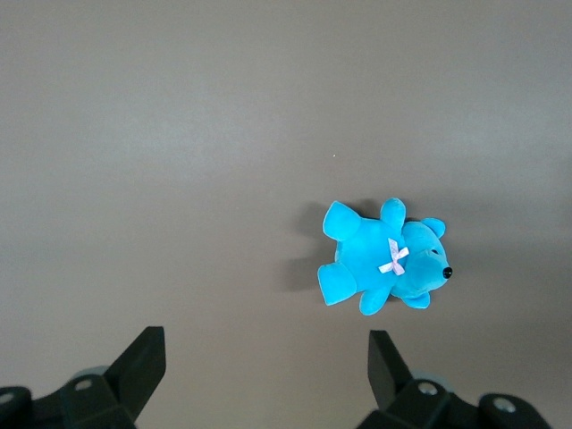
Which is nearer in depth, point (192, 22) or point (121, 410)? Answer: point (121, 410)
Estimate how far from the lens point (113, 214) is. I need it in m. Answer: 0.558
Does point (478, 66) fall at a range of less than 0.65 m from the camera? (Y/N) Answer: Y
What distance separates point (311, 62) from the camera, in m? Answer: 0.507
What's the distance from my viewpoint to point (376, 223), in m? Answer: 0.522
